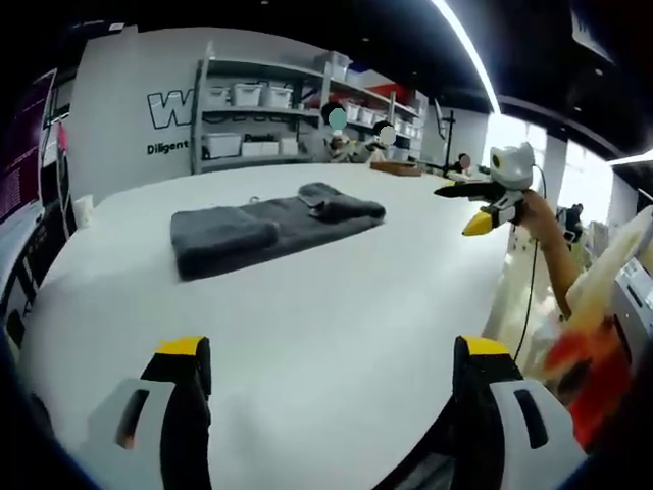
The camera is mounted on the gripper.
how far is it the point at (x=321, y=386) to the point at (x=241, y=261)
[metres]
roughly 0.20 metres
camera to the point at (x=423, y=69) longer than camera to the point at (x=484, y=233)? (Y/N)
Y
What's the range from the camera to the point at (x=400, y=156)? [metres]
The camera is 4.01 metres from the point at (x=400, y=156).
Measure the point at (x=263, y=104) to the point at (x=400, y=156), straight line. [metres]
roughly 3.01 metres
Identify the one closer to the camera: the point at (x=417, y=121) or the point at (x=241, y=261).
The point at (x=241, y=261) is closer to the camera.
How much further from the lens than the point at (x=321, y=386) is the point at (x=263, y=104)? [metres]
Estimated 1.80 metres.
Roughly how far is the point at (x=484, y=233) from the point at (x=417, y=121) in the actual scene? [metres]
5.22 metres or so.
